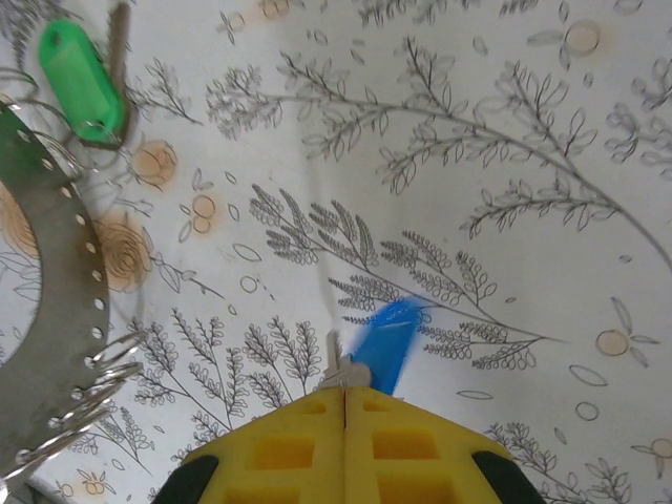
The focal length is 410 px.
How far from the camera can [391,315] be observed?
13.6 cm

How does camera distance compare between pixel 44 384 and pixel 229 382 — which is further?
pixel 229 382

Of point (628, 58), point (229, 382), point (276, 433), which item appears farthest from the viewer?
point (229, 382)

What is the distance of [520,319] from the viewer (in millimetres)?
127

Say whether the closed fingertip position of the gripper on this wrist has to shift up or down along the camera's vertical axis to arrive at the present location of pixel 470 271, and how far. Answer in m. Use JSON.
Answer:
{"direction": "up", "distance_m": 0.029}

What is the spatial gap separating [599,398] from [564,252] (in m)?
0.046

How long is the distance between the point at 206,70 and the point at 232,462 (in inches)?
5.07

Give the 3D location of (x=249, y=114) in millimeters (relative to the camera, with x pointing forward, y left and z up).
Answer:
(141, 31, 47)

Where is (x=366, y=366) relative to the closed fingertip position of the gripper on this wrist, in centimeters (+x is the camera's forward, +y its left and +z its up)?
(3.9, -0.8, -0.2)

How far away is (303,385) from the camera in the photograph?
0.145m

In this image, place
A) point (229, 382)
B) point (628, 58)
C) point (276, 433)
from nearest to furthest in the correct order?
point (276, 433) < point (628, 58) < point (229, 382)

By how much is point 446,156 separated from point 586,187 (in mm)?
41

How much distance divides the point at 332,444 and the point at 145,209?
0.401 feet

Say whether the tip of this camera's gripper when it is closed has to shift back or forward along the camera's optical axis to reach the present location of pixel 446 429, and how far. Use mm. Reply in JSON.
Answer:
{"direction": "back", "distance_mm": 24}

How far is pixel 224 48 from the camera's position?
0.461 feet

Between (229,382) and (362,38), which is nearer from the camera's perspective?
(362,38)

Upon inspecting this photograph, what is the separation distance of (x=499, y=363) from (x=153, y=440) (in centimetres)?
13.5

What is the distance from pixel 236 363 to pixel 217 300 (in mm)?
24

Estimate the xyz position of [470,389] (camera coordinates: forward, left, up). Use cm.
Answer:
(13.2, -4.3, -4.5)

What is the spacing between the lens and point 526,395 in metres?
0.129

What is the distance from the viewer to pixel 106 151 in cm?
15.4

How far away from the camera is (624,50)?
0.375 feet

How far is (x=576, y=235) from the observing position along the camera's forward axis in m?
0.121

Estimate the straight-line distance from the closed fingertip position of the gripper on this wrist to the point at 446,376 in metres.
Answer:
0.053

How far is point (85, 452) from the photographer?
0.170 meters

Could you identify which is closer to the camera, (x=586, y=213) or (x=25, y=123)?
(x=586, y=213)

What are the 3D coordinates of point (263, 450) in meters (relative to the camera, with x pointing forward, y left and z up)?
(0.070, 0.013, -0.034)
